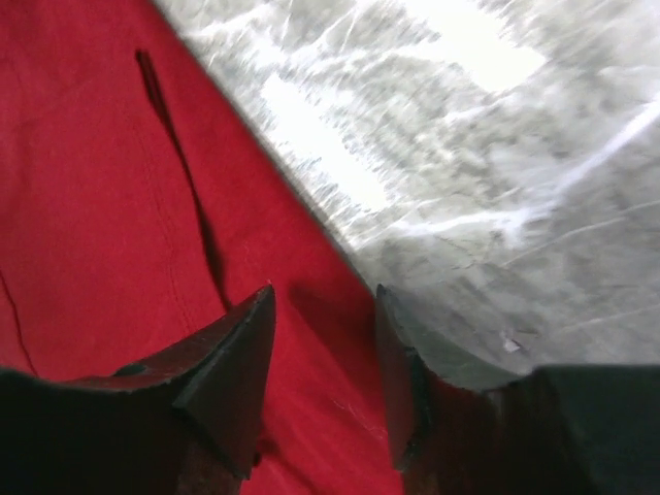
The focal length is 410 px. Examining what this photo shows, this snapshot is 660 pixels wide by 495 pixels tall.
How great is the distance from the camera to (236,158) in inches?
6.09

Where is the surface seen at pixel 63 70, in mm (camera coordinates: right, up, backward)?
(-125, 79, -182)

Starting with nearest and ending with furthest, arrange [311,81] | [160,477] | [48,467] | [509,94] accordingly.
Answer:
[48,467] < [160,477] < [509,94] < [311,81]

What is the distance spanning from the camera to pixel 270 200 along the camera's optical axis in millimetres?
153

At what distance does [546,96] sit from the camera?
0.112 m

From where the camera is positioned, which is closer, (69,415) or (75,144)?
(69,415)

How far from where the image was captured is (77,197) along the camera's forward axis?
20.2 centimetres

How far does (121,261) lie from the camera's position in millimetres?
203

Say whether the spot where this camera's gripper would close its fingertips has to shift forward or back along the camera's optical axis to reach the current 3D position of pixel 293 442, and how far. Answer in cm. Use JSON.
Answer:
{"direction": "forward", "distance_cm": 3.7}

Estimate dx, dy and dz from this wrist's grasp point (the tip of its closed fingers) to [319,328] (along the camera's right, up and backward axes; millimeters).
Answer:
(-2, -15, -15)

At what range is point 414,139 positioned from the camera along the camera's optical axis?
0.428ft

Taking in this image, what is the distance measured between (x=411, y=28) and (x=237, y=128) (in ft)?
0.234

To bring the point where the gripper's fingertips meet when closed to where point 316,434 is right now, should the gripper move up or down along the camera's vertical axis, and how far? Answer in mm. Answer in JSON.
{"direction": "down", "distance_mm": 66}

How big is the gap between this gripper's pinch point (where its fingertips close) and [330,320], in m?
0.017

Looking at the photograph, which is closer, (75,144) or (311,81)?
(311,81)

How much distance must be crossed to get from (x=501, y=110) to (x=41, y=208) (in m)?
0.232

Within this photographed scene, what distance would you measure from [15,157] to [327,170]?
183mm

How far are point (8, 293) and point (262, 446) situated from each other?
7.83 inches

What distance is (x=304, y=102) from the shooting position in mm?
143

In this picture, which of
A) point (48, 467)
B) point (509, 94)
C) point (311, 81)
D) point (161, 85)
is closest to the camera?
point (48, 467)

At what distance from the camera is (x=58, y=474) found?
3.9 cm

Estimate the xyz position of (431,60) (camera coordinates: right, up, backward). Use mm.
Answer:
(28, 56, -121)

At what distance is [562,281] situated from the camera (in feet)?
0.406

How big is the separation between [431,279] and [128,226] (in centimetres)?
14.4

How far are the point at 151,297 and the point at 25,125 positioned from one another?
0.111 m

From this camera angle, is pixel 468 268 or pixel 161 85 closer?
pixel 468 268

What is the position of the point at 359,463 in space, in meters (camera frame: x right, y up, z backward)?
(0.009, -0.094, -0.173)
